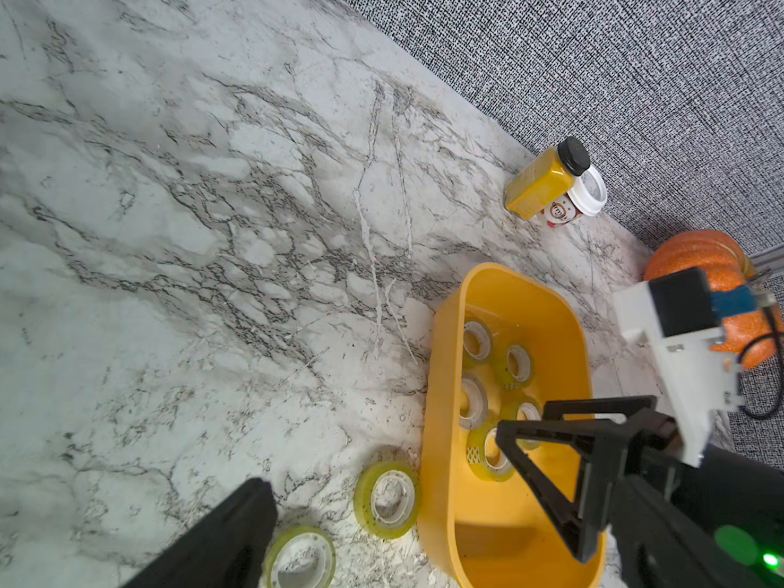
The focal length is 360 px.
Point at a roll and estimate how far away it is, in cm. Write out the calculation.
Pixel: (388, 492)
Opposite edges: (354, 493), (419, 506)
Size in the image = √((419 - 354)² + (506 - 493)²) = 66 px
Real size ≈ 4.9 cm
Depth = focal length · real size / size in the image = 360 · 4.9 / 66 = 26.7 cm
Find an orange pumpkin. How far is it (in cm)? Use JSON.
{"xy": [707, 249], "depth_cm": 52.5}
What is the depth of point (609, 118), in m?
0.530
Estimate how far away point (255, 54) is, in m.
0.326
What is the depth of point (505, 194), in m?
0.466
